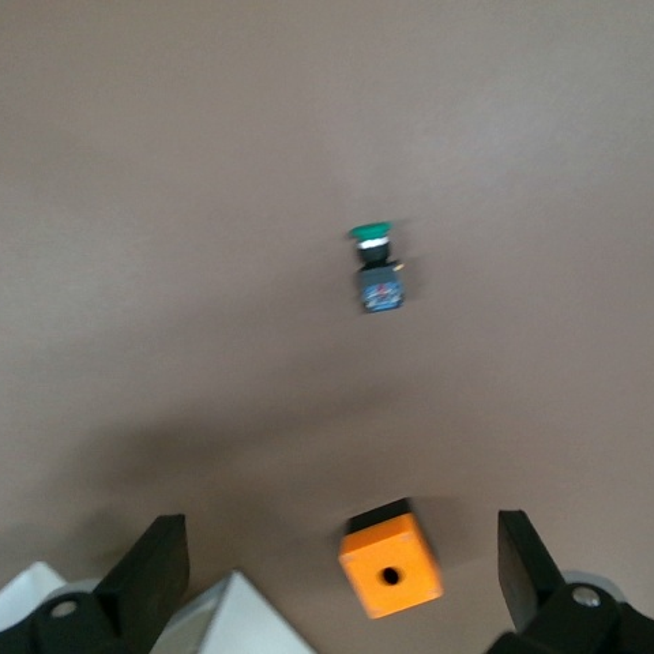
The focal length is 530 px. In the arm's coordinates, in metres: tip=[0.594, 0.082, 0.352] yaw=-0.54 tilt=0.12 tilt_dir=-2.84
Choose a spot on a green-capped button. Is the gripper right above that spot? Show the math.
Green-capped button: pixel (375, 266)
Going straight down, the gripper lands at: (393, 314)
Gap right in the image ~ -0.015 m
Gap up in the image ~ 0.049 m
Image right, in the arm's axes = (cos(yaw), sin(yaw)) = (cos(-0.54), sin(-0.54)) = (0.858, -0.514)
Image up, in the arm's axes = (-sin(yaw), cos(yaw)) = (0.514, 0.858)
Move = gap right * image right + gap up * image up = -0.015 * (0.858, -0.514) + 0.049 * (0.514, 0.858) = (0.012, 0.050) m
Goal = tip + move = (0.594, 0.082) + (0.012, 0.050) = (0.606, 0.132) m
Length of the move = sqrt(0.012**2 + 0.050**2) = 0.051 m
Lined up (within 0.02 m)? 0.051 >= 0.02, so no
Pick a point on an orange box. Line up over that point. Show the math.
Orange box: pixel (391, 568)
Going straight down, the gripper lands at: (393, 314)
Gap right in the image ~ 0.000 m
Gap up in the image ~ -0.245 m
Image right, in the arm's axes = (cos(yaw), sin(yaw)) = (cos(-0.54), sin(-0.54)) = (0.858, -0.514)
Image up, in the arm's axes = (-sin(yaw), cos(yaw)) = (0.514, 0.858)
Move = gap right * image right + gap up * image up = 0.000 * (0.858, -0.514) + (-0.245) * (0.514, 0.858) = (-0.126, -0.210) m
Goal = tip + move = (0.594, 0.082) + (-0.126, -0.210) = (0.468, -0.128) m
Length of the move = sqrt((-0.126)**2 + (-0.210)**2) = 0.245 m
Lined up to begin with (within 0.02 m)? 0.245 >= 0.02, so no
